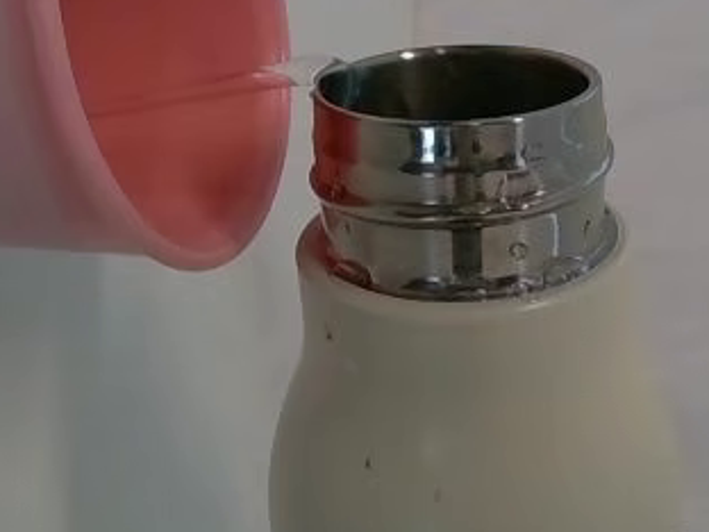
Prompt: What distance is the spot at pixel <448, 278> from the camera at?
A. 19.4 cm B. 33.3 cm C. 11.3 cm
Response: C. 11.3 cm

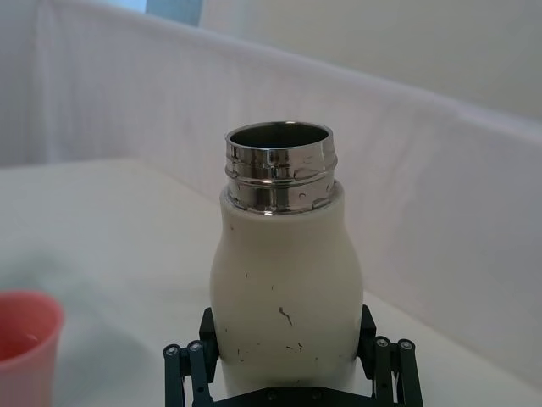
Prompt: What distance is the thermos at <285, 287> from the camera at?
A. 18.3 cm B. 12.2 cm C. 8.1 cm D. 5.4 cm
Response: B. 12.2 cm

